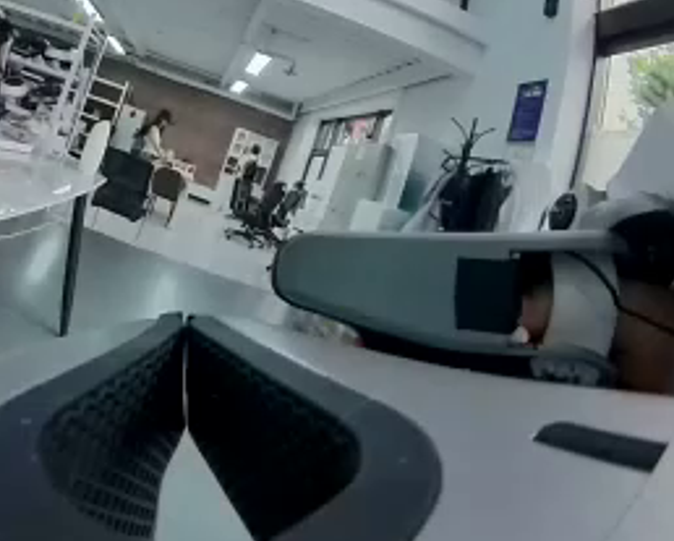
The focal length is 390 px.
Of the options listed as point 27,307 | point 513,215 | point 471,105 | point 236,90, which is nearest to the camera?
point 27,307

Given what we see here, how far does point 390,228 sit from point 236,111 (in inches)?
134.97

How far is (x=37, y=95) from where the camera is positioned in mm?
2383

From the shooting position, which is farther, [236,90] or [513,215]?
[236,90]

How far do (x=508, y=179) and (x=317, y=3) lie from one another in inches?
77.67

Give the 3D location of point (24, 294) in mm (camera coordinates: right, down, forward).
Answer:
(-1484, 229, 1606)

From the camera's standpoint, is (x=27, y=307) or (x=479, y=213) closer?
(x=27, y=307)

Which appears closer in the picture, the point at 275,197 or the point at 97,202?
the point at 97,202

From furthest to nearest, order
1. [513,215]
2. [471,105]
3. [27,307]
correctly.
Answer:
[471,105] → [513,215] → [27,307]

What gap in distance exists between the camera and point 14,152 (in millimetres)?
961

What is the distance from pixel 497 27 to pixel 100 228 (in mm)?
4139

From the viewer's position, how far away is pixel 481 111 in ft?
11.062

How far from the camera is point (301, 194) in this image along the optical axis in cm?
607.3

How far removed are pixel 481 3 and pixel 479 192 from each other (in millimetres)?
2085

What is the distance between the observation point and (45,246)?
87.00 inches

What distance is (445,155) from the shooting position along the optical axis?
366.8cm

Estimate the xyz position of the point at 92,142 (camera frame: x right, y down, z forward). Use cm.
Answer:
(-83.3, -41.2, 114.2)

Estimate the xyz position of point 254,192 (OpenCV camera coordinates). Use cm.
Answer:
(-123.4, -118.3, 606.2)

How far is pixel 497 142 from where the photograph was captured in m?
3.164

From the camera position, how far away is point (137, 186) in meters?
3.224

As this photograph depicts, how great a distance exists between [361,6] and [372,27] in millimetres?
200

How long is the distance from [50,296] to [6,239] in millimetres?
706

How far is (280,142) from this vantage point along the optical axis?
6.011 metres
